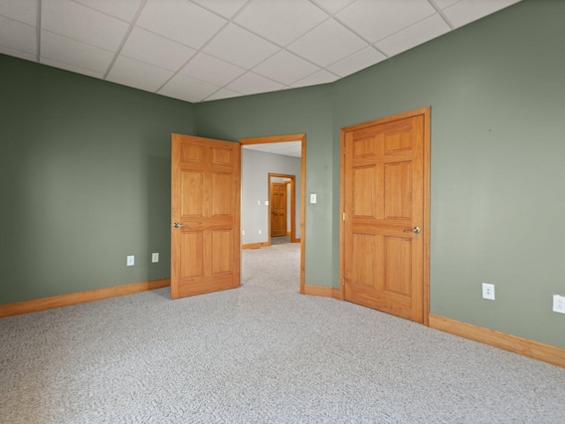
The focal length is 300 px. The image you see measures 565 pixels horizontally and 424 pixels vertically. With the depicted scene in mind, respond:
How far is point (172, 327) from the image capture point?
273 cm

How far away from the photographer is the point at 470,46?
2.48 m

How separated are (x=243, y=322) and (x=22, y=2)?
308 centimetres

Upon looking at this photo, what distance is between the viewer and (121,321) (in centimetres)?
288

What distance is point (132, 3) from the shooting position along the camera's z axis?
2210 mm

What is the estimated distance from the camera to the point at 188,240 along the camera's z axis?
12.1 ft

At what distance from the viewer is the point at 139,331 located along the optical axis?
2.65 meters

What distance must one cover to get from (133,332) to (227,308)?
952mm

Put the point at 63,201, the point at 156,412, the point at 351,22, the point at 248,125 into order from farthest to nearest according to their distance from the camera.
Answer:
1. the point at 248,125
2. the point at 63,201
3. the point at 351,22
4. the point at 156,412

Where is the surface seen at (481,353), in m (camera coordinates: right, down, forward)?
(1.51, 1.07, 2.22)

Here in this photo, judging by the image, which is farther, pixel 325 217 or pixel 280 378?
pixel 325 217

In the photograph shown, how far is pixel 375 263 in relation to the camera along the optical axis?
126 inches

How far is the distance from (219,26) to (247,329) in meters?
2.62

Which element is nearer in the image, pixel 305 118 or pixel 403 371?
pixel 403 371

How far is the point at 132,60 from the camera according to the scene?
10.2 feet

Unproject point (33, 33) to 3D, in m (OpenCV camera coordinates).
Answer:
(-2.17, -1.56, 2.63)

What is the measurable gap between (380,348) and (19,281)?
361 cm

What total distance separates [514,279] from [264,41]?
287cm

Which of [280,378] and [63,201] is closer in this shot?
[280,378]

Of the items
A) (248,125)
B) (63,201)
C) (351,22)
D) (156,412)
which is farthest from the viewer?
(248,125)

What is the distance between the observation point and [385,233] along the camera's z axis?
10.2ft

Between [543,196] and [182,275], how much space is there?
3565 millimetres

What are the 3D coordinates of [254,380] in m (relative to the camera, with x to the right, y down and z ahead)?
(-0.18, 1.07, 1.88)
